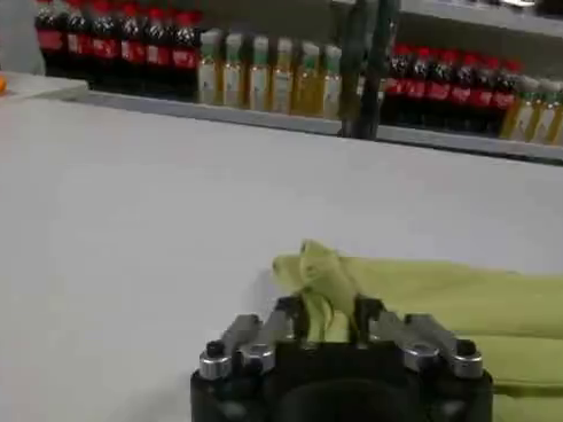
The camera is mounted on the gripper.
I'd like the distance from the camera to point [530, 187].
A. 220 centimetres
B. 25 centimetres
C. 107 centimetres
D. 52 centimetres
D. 52 centimetres
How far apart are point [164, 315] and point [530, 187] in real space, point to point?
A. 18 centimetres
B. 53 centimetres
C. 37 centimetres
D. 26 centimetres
B. 53 centimetres
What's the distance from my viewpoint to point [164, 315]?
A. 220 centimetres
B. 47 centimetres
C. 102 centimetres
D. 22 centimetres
D. 22 centimetres
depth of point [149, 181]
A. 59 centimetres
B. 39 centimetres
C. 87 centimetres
B. 39 centimetres
